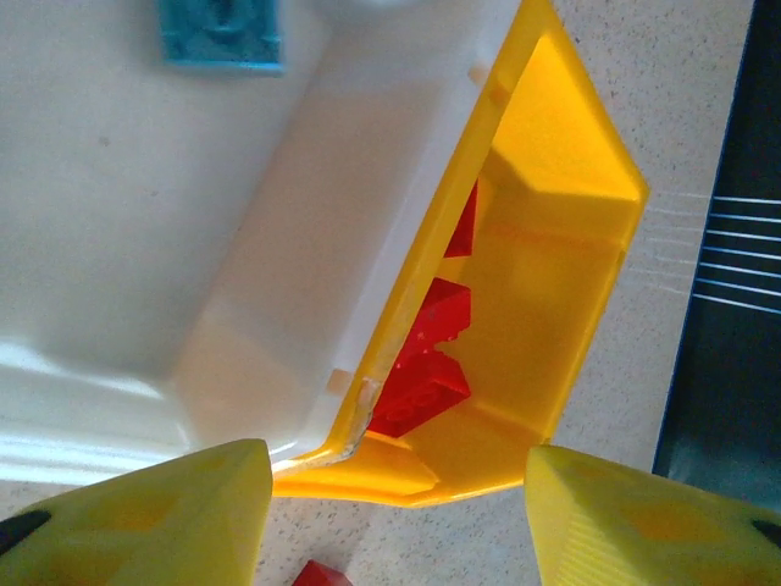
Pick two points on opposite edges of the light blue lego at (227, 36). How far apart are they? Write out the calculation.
Real span ~ 3.4 cm
Edges: (161, 36), (280, 36)
Span in pixels = 280 - 161 = 119 px
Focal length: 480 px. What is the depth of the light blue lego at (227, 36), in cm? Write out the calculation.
Depth = focal length * real span / span in pixels = 480 * 3.4 / 119 = 13.7 cm
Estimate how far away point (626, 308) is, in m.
0.41
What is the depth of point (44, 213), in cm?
13.3
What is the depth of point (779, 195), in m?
0.48
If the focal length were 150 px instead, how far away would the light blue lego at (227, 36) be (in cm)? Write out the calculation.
Depth = focal length * real span / span in pixels = 150 * 3.4 / 119 = 4.3 cm
